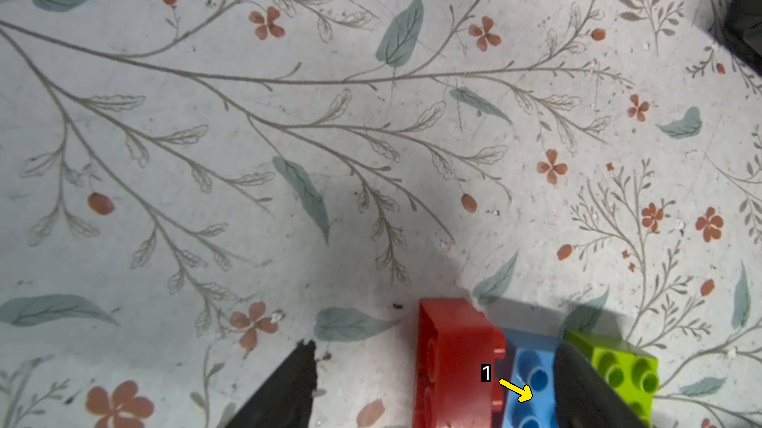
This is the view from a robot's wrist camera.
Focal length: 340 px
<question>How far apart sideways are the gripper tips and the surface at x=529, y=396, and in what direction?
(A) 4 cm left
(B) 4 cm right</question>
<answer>(B)</answer>
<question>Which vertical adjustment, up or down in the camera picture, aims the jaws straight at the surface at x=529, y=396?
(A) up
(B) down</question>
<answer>(B)</answer>
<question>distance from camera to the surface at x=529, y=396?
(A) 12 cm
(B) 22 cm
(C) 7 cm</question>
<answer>(A)</answer>
